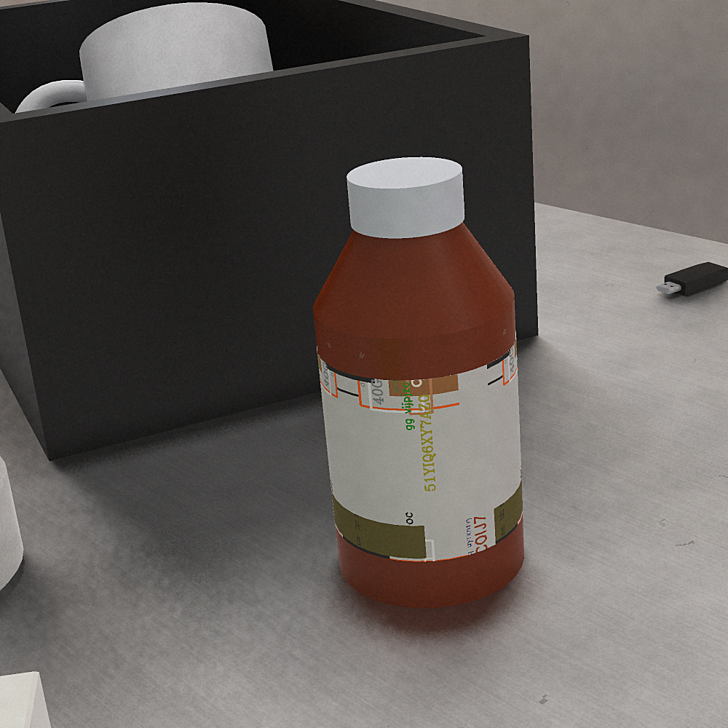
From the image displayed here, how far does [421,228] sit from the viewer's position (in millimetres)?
333

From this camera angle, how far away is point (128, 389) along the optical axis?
46.9 centimetres

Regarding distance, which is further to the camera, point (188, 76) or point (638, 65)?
point (638, 65)

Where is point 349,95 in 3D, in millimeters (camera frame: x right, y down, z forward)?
(-5, -95, 467)

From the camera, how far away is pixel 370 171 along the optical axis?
34.6 centimetres

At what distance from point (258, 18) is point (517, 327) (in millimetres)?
189

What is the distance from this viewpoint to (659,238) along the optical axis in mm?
634

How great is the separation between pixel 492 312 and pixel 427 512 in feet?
0.18

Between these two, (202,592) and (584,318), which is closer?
(202,592)

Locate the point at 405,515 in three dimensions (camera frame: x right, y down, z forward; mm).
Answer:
(11, 40, 352)

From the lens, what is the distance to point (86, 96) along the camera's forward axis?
59.5 cm

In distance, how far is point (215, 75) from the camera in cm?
56.4

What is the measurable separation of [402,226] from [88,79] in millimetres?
298

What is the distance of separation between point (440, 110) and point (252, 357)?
4.47 inches

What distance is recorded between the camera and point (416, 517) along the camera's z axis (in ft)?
1.16

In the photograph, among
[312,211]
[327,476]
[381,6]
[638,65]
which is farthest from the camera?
[638,65]

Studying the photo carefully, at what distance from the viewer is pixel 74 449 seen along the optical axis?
0.47 metres

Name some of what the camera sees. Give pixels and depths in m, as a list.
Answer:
- bottle [420, 394]: 0.337 m
